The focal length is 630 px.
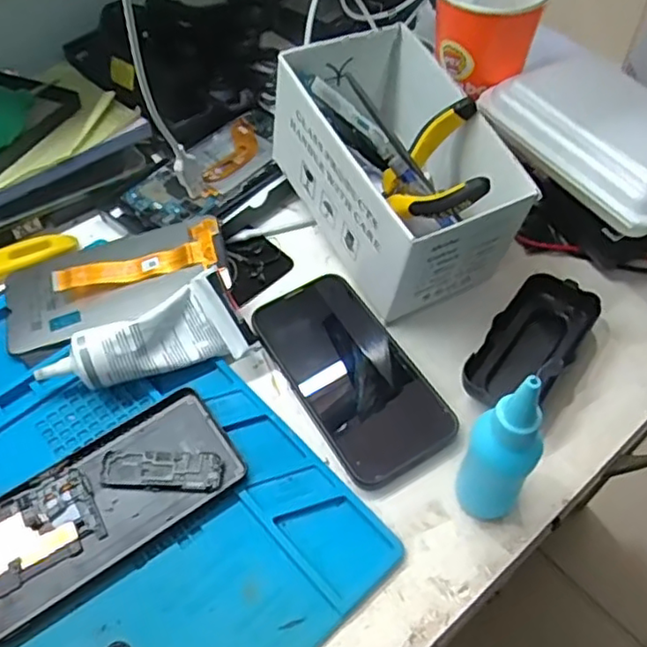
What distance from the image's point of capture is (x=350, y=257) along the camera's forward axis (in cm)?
45.1

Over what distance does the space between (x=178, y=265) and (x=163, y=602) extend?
21.7 centimetres

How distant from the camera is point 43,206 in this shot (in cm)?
49.1

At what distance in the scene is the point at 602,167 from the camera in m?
0.41

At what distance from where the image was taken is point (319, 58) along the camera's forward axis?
452 millimetres

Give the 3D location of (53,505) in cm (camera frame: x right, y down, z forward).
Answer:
(-15.6, 10.5, 36.5)

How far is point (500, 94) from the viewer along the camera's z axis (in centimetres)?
47.5

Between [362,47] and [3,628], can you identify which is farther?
[362,47]

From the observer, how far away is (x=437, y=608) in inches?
13.21

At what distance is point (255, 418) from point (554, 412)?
0.19 m

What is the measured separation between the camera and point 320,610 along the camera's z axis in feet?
1.09

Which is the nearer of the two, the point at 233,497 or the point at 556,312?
the point at 233,497

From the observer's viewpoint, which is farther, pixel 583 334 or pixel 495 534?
pixel 583 334

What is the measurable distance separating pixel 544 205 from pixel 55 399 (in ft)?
1.25

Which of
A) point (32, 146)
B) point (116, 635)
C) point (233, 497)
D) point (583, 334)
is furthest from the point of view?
point (32, 146)

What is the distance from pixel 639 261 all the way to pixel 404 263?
19.7cm

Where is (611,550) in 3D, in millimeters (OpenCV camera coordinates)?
(463, 365, 1020)

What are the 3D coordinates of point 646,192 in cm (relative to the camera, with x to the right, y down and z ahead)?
(20.1, -8.2, 39.4)

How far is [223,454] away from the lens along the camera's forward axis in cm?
38.0

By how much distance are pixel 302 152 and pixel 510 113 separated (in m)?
0.15

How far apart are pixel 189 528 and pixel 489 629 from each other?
2.707ft

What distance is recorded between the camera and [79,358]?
38.6 centimetres

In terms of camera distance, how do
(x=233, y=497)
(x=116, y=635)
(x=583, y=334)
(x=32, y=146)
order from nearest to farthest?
(x=116, y=635), (x=233, y=497), (x=583, y=334), (x=32, y=146)
